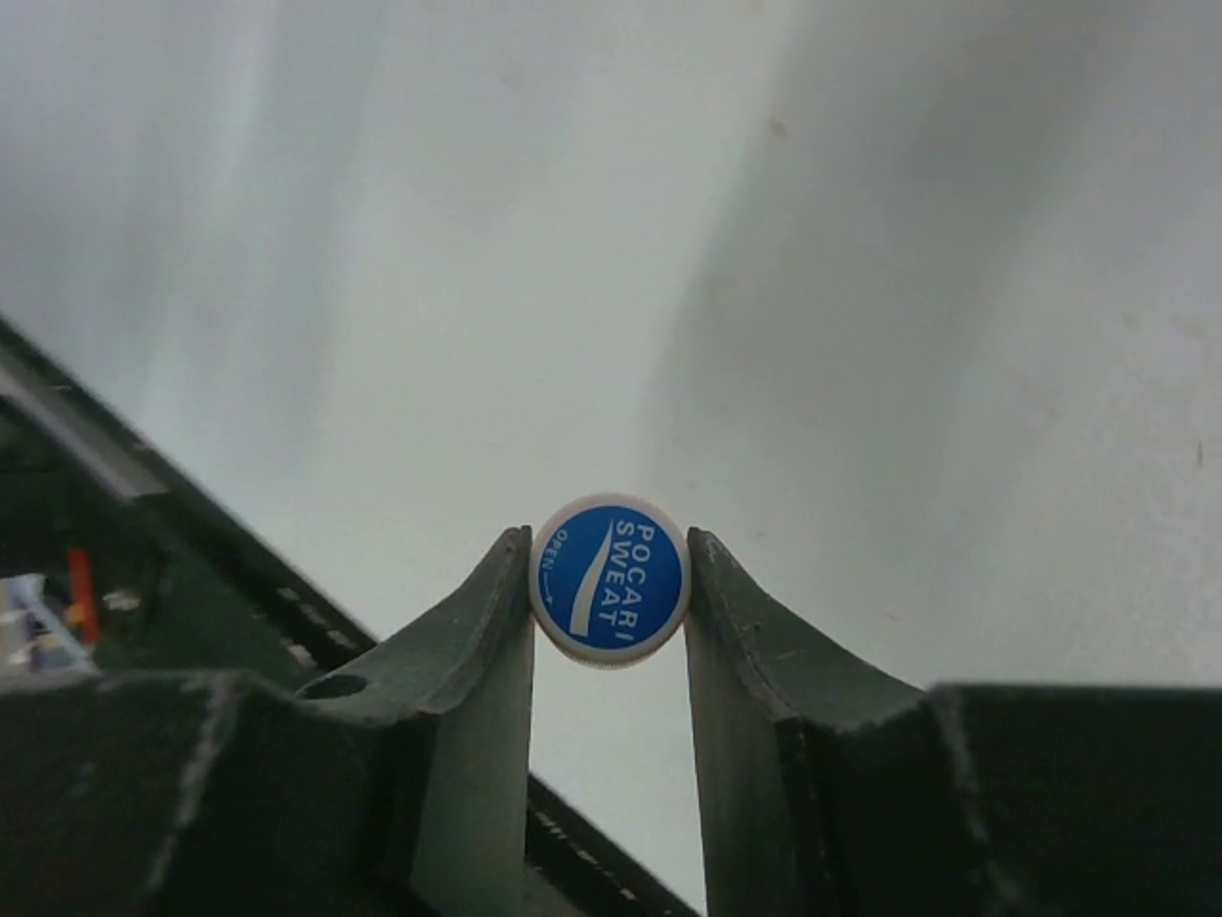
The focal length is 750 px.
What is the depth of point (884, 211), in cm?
21.7
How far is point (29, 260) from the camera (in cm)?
44.8
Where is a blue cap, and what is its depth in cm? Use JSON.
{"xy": [608, 558], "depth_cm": 12.7}
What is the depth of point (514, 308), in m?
0.282
